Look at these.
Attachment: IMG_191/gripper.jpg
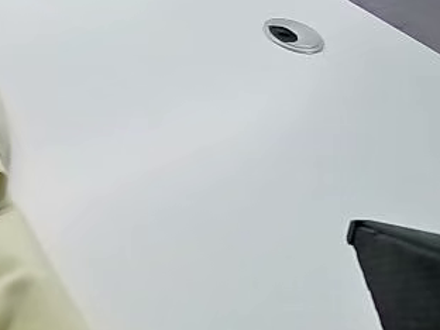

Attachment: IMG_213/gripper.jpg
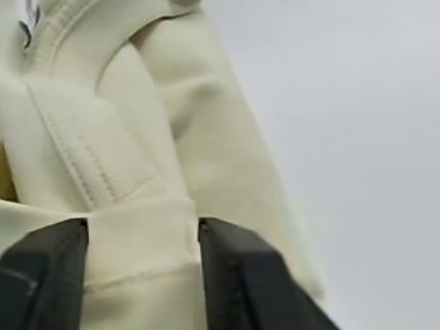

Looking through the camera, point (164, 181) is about 12.0 cm away.
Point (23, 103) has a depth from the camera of 11.8 cm.
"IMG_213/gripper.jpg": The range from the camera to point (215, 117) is 15.2 cm.
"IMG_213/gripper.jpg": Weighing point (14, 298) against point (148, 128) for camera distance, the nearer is point (14, 298).
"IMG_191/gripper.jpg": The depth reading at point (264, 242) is 23.1 cm.
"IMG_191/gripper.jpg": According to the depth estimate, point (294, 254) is 23.2 cm from the camera.
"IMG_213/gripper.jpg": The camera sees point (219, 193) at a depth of 13.7 cm.
